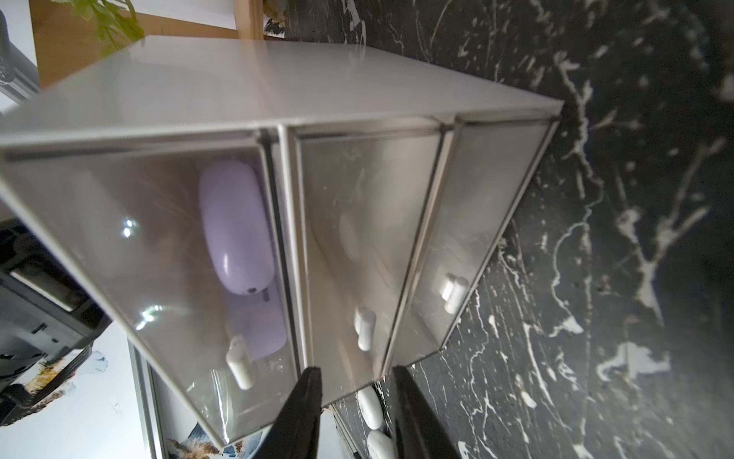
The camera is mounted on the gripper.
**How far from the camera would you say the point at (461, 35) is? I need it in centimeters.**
Roughly 12.2 cm from the viewpoint.

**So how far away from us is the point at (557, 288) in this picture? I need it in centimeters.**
About 10.3 cm from the camera.

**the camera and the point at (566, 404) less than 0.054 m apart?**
no

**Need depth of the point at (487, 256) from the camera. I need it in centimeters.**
I'd say 12.7 cm.

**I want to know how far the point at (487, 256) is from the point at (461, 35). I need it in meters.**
Best guess: 0.100 m.

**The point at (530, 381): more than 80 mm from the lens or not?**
yes

